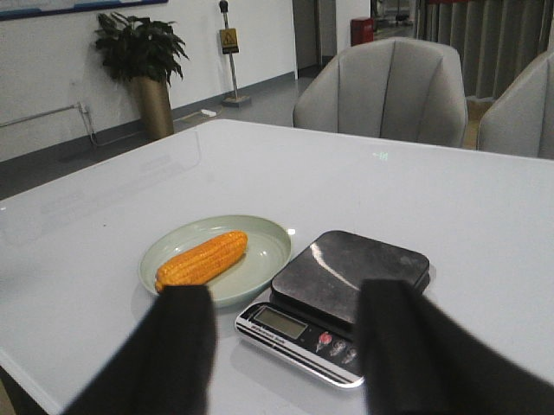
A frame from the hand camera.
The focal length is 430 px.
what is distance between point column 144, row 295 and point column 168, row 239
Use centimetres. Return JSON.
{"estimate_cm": 9.5}

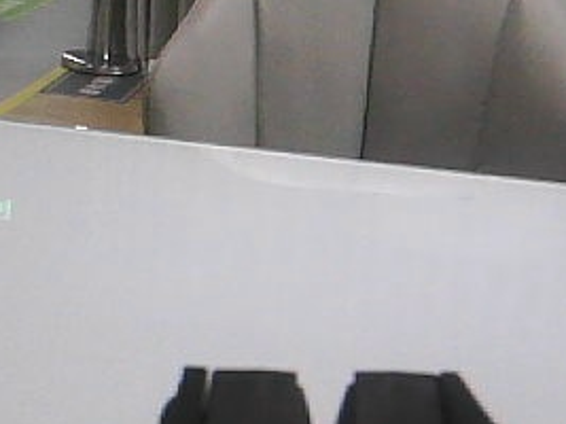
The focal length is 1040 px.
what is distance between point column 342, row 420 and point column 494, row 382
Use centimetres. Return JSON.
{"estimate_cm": 44.8}

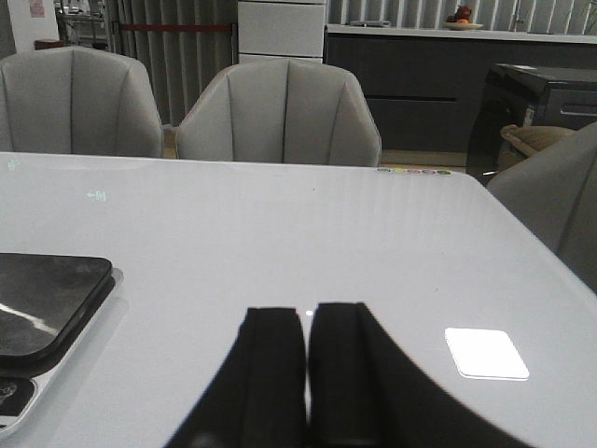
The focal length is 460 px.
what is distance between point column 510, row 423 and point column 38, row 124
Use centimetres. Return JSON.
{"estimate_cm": 115.8}

